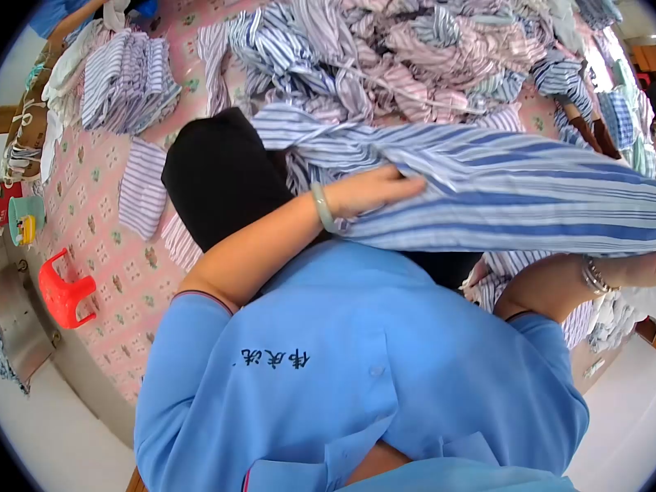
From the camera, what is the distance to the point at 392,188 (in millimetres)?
272

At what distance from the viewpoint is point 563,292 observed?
0.19 metres

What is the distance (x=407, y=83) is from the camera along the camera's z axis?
54.4 cm

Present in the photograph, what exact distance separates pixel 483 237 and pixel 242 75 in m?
0.80

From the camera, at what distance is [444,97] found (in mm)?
566

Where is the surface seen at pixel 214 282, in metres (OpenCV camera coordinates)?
(-0.139, 0.044, 0.282)

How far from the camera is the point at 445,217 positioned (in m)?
0.24

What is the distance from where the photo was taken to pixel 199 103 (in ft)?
2.17

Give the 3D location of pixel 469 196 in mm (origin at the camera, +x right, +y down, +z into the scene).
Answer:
(129, -46, 202)

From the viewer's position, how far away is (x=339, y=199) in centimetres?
29.7

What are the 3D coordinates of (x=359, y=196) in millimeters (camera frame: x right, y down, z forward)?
(36, -58, 287)

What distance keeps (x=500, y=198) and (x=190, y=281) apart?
1.090 ft

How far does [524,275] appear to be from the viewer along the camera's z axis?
0.26 metres

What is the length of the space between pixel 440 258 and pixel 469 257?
0.192ft

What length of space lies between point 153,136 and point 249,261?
2.500 ft

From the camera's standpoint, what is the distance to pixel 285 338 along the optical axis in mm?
195

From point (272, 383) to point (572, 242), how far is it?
0.24 meters

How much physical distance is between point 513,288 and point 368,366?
25.3 cm
